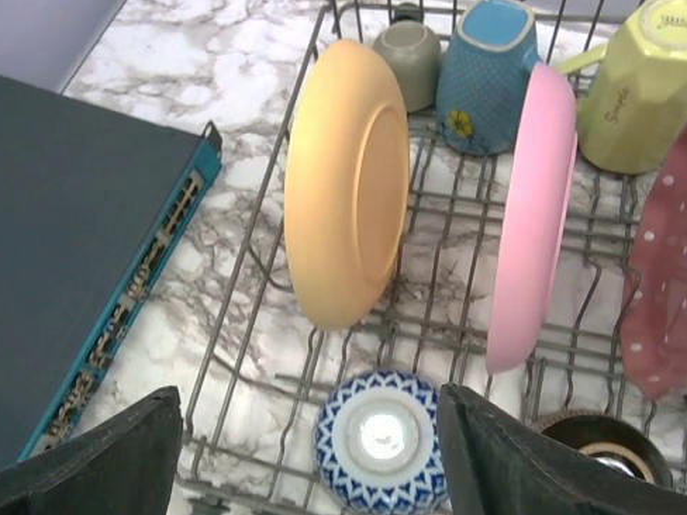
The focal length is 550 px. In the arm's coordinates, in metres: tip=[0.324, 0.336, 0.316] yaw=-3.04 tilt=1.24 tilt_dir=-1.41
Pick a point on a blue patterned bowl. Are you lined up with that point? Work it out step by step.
Blue patterned bowl: pixel (377, 459)
Going straight down, the gripper lands at: (389, 484)
Offset right in the image ≈ -0.005 m
Offset up in the image ≈ 0.016 m
Image right, in the arm's axes = (cos(yaw), sin(yaw)) = (cos(-3.04), sin(-3.04)) = (-0.995, -0.101)
Image up, in the arm's axes = (-sin(yaw), cos(yaw)) = (0.101, -0.995)
Move = offset right · image right + offset up · image up = -0.005 · (-0.995, -0.101) + 0.016 · (0.101, -0.995) = (0.007, -0.015) m
Target = tip + move = (0.324, 0.336) + (0.007, -0.015) = (0.331, 0.321) m
Distance to move = √(0.007² + (-0.015)²) = 0.017 m
Lined up (within 0.02 m)? 0.017 < 0.02, so yes
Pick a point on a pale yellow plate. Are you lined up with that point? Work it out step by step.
Pale yellow plate: pixel (349, 156)
Going straight down, the gripper lands at: (389, 484)
Offset right in the image ≈ -0.003 m
Offset up in the image ≈ 0.173 m
Image right, in the arm's axes = (cos(yaw), sin(yaw)) = (cos(-3.04), sin(-3.04)) = (-0.995, -0.101)
Image up, in the arm's axes = (-sin(yaw), cos(yaw)) = (0.101, -0.995)
Move = offset right · image right + offset up · image up = -0.003 · (-0.995, -0.101) + 0.173 · (0.101, -0.995) = (0.020, -0.172) m
Target = tip + move = (0.324, 0.336) + (0.020, -0.172) = (0.344, 0.164) m
Distance to move = √(0.020² + (-0.172)²) = 0.173 m
Lined up (within 0.02 m)? 0.173 ≥ 0.02, so no
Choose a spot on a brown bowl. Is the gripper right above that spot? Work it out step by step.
Brown bowl: pixel (600, 436)
Going straight down, the gripper lands at: (389, 484)
Offset right in the image ≈ 0.136 m
Offset up in the image ≈ 0.024 m
Image right, in the arm's axes = (cos(yaw), sin(yaw)) = (cos(-3.04), sin(-3.04)) = (-0.995, -0.101)
Image up, in the arm's axes = (-sin(yaw), cos(yaw)) = (0.101, -0.995)
Move = offset right · image right + offset up · image up = 0.136 · (-0.995, -0.101) + 0.024 · (0.101, -0.995) = (-0.133, -0.038) m
Target = tip + move = (0.324, 0.336) + (-0.133, -0.038) = (0.191, 0.298) m
Distance to move = √((-0.133)² + (-0.038)²) = 0.138 m
Lined up (within 0.02 m)? 0.138 ≥ 0.02, so no
